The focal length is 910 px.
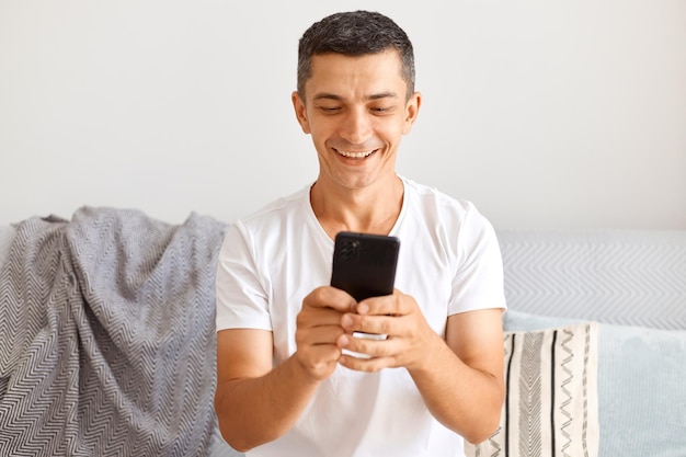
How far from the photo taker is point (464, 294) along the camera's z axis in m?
1.44

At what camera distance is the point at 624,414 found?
1913 mm

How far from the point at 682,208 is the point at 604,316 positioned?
1.53 ft

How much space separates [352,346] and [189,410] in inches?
40.8

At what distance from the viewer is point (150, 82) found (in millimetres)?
2520

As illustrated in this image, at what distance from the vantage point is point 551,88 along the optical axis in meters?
2.42

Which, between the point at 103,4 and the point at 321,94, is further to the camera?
the point at 103,4

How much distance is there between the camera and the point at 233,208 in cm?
256

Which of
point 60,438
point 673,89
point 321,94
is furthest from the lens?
point 673,89

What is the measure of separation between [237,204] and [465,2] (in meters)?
0.83

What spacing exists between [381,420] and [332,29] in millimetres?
605

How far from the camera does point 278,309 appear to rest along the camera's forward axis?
1450mm

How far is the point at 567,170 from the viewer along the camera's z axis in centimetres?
245

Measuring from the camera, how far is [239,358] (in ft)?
4.64

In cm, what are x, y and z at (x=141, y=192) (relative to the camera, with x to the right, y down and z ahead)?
(-57, -10, 257)

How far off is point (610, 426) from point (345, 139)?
94 centimetres

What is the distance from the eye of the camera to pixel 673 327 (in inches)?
85.4

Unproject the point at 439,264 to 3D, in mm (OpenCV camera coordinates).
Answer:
(155, 58, 1458)

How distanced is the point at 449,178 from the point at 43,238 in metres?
1.07

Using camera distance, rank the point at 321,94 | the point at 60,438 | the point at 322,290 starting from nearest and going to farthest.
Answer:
the point at 322,290
the point at 321,94
the point at 60,438

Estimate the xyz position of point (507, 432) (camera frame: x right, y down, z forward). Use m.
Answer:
(0.34, 0.42, 1.87)

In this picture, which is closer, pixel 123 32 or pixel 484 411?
pixel 484 411

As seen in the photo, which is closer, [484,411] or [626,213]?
[484,411]
